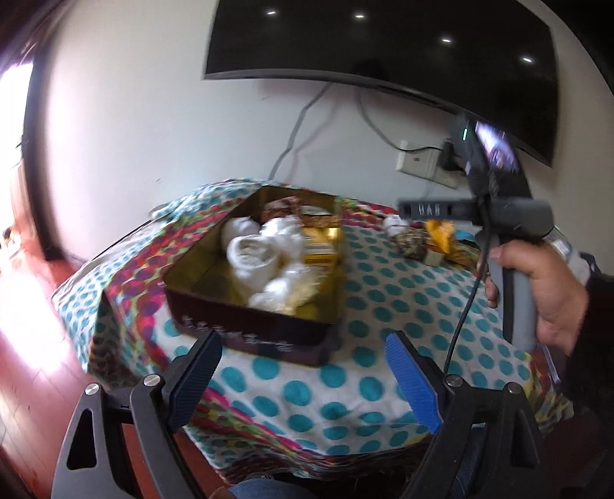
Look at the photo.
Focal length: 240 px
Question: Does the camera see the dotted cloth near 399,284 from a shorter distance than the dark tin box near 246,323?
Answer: No.

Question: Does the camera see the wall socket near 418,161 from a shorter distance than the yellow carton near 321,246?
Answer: No.

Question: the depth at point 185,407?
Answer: The depth is 6.5 centimetres.

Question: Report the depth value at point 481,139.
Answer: Looks like 13.5 centimetres.

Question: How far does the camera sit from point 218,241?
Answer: 28.1 centimetres.

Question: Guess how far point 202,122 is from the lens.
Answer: 54.4 centimetres from the camera.

